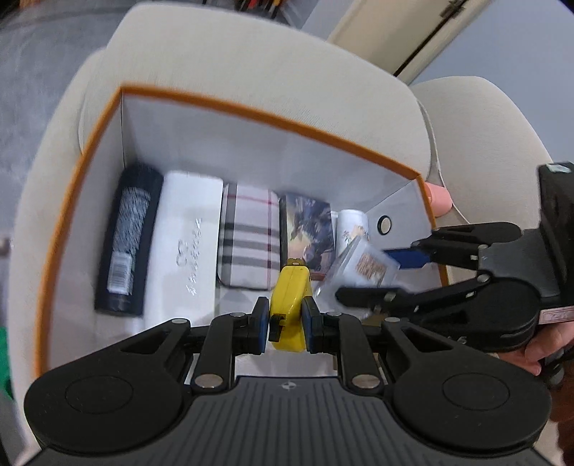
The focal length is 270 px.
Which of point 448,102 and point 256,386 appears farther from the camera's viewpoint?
point 448,102

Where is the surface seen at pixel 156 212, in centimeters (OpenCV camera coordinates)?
(-11.6, -2.3, 22.1)

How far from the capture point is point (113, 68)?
0.200 metres

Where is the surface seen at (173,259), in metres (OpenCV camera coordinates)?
(-0.092, 0.017, 0.206)

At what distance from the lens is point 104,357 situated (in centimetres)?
6.0

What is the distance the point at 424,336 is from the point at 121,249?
207 mm

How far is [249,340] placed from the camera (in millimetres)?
95

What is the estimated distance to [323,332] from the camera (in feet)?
0.320

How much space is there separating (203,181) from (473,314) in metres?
0.245

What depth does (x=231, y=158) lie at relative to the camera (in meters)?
0.231

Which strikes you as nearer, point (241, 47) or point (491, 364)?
point (491, 364)

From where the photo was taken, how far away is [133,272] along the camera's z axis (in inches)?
7.30

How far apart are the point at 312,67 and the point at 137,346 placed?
0.390 m

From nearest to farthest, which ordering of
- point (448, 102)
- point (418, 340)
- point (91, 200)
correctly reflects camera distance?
point (418, 340), point (91, 200), point (448, 102)

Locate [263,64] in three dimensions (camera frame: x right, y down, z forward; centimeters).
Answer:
(-3.0, -22.2, 29.1)

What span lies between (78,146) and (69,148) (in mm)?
15

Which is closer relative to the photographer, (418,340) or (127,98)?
(418,340)

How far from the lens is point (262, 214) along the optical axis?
10.50 inches

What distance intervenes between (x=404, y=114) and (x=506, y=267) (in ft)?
1.278

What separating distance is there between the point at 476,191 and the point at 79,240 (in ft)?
1.745

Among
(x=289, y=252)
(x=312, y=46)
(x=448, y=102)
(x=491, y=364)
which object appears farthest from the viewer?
(x=448, y=102)

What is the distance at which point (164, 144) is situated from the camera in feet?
0.669

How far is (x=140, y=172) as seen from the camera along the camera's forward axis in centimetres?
21.5
